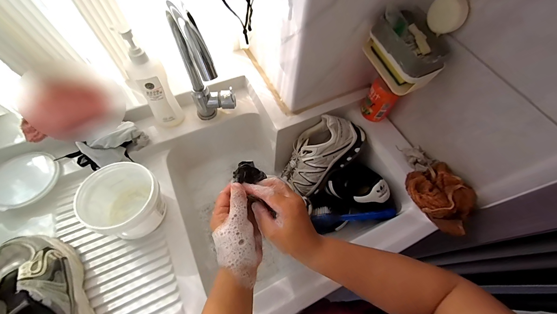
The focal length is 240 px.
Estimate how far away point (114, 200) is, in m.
0.40
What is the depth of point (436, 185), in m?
0.45
